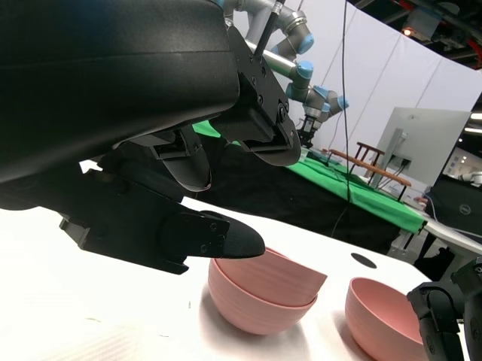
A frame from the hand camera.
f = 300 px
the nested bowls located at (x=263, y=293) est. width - 0.099 m.
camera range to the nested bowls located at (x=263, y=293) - 0.264 m.
